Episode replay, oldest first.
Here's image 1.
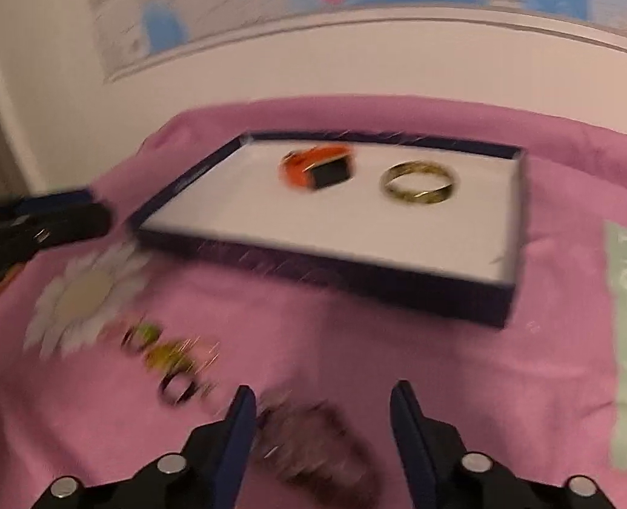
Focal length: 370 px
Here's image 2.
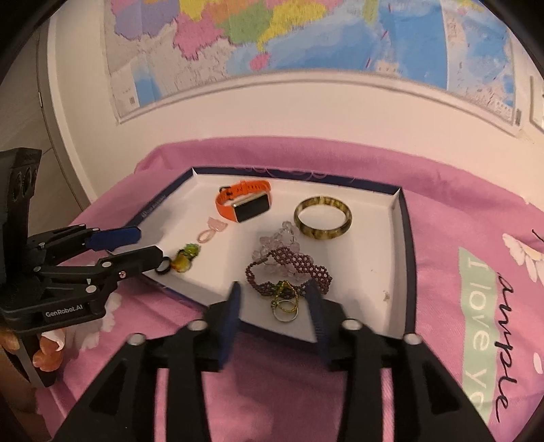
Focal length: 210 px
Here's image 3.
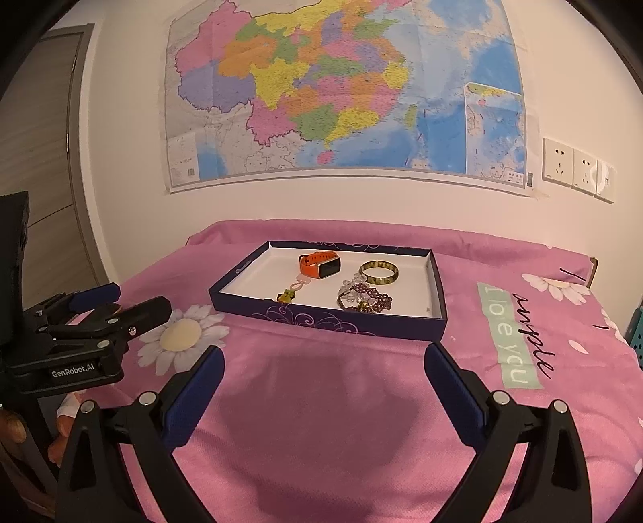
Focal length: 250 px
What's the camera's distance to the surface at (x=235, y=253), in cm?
roughly 50.0cm
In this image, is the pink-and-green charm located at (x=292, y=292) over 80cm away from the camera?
no
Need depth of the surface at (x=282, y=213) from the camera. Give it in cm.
roughly 54.8cm
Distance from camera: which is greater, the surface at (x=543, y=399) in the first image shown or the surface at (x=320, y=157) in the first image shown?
the surface at (x=320, y=157) in the first image shown
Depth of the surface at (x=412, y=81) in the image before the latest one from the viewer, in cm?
roughly 17.4cm
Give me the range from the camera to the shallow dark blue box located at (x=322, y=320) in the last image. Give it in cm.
roughly 27.2cm
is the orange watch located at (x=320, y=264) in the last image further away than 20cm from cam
yes
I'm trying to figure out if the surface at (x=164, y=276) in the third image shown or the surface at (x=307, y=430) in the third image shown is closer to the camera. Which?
the surface at (x=307, y=430) in the third image shown
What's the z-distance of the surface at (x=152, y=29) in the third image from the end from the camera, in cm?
roughly 50.1cm
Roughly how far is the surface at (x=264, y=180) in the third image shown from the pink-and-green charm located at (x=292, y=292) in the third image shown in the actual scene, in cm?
roughly 31.6cm
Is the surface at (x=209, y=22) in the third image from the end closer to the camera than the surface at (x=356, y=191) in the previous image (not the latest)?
no
